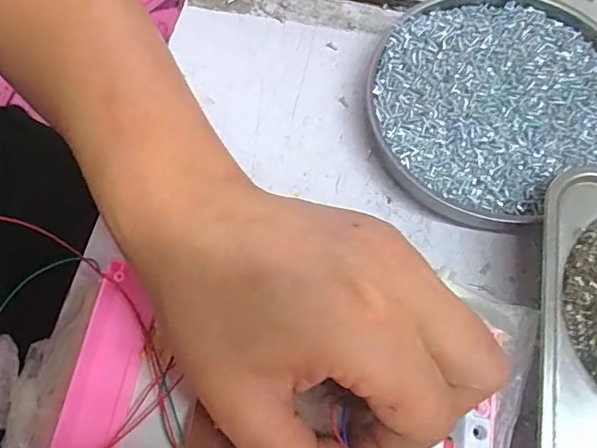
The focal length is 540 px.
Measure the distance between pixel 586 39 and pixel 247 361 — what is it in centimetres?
25.6

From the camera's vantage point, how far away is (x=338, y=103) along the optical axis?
1.007 ft

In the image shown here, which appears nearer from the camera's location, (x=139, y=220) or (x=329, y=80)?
(x=139, y=220)

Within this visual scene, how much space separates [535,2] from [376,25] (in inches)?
3.45

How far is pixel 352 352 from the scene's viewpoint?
150 millimetres

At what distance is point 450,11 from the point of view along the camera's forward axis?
303 mm

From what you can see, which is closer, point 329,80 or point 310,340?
point 310,340

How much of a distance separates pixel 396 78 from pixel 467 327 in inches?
6.34

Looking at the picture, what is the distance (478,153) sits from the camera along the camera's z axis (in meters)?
0.274

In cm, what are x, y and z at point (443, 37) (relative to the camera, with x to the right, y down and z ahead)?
(7.7, -10.0, 29.1)

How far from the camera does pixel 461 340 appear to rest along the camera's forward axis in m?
0.167

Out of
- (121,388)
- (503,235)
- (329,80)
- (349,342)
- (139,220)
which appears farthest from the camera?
(329,80)

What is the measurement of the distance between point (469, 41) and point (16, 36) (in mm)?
223

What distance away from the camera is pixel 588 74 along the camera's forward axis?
28.3cm

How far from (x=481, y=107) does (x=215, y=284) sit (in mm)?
188

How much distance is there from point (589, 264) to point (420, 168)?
8.7 centimetres

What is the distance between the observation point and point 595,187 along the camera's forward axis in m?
0.243

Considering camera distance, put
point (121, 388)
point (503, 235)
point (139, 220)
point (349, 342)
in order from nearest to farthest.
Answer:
point (349, 342), point (139, 220), point (121, 388), point (503, 235)

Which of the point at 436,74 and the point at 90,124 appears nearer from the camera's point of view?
the point at 90,124

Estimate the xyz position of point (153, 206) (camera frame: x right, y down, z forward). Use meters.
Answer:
(-0.049, -0.006, 0.182)

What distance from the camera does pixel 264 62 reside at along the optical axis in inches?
12.52

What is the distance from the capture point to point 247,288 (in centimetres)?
15.9

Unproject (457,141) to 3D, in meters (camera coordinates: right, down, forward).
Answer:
(0.081, -0.042, 0.278)
